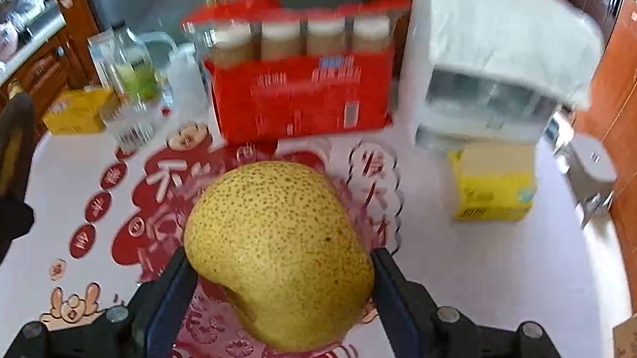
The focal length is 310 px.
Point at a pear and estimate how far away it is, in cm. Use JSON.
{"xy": [270, 231], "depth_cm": 9.0}
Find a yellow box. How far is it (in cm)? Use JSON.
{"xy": [74, 113], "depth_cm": 56.8}
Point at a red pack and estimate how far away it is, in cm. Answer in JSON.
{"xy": [302, 95], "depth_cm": 45.4}
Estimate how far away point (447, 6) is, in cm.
28.3
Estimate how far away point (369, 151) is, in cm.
49.6
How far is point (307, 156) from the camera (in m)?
0.500
